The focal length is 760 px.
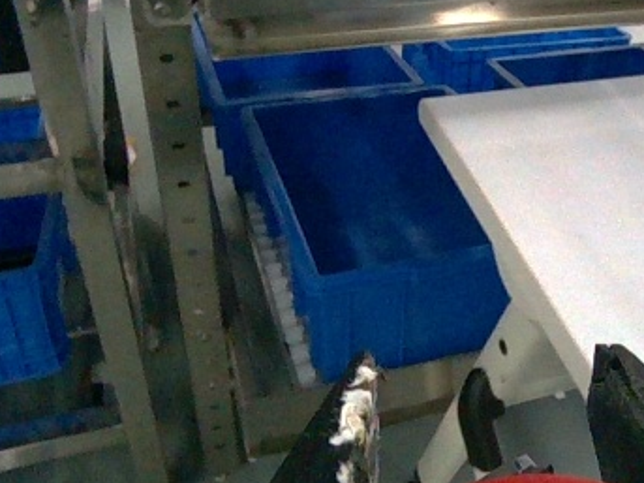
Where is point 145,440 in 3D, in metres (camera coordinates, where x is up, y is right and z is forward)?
(-0.246, -0.215, 0.995)

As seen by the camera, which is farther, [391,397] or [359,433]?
[391,397]

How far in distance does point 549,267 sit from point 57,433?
2.242 ft

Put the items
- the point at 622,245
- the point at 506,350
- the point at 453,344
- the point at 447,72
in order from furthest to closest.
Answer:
the point at 447,72, the point at 453,344, the point at 506,350, the point at 622,245

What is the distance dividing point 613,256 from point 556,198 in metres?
0.07

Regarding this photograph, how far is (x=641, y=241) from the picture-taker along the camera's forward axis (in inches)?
20.97

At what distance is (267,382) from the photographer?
3.016ft

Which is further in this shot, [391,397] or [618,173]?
[391,397]

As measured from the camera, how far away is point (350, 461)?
7.7cm

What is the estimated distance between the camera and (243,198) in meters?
1.24

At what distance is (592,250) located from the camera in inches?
20.58

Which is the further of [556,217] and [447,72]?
[447,72]

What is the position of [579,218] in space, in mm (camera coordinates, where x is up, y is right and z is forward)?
(16, 191, 550)

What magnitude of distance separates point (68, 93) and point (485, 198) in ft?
1.19

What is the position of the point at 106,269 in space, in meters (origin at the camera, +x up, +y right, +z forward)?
(-0.028, -0.215, 0.809)

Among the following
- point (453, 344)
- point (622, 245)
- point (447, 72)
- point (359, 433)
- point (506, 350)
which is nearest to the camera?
point (359, 433)

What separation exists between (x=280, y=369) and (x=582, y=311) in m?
0.52

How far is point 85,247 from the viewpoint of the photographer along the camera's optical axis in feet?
2.58

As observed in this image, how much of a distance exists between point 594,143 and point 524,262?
16.7 centimetres

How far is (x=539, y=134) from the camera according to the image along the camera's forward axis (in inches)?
24.77

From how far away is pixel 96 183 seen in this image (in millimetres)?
738

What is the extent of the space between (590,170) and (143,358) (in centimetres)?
56.1

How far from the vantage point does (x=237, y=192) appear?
124.6 centimetres
